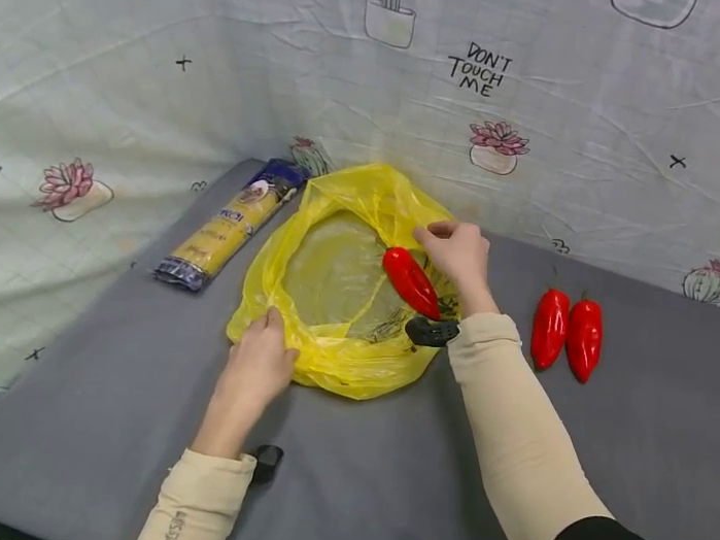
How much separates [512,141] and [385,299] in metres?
0.285

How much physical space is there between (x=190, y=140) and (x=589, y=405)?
641mm

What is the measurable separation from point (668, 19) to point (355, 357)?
501mm

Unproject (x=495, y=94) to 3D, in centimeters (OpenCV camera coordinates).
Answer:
(16.6, -23.6, 59.3)

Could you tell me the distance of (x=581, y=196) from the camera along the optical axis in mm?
648

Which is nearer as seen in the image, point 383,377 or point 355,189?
point 383,377

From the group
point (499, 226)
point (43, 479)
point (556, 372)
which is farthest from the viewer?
point (499, 226)

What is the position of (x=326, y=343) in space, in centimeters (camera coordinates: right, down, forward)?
(-4.0, 9.9, 58.7)

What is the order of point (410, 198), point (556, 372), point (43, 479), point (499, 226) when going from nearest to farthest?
point (43, 479), point (556, 372), point (410, 198), point (499, 226)

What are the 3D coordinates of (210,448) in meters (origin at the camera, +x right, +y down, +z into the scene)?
(-0.125, 0.167, 0.416)

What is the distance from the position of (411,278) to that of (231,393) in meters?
0.301

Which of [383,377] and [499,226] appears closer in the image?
[383,377]

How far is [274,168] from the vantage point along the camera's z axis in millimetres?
759

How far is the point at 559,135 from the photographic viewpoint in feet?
1.948

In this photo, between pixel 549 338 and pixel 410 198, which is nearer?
pixel 549 338

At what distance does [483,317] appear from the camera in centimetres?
45.9

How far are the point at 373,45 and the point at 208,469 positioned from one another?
21.31 inches

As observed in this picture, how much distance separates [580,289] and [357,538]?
0.473 m

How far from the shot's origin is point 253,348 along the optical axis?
0.484 meters

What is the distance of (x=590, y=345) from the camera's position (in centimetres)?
59.2

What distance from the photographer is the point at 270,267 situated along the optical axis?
0.656m

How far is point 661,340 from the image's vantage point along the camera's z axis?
0.634 m

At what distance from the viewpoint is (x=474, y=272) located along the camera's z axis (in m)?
0.498
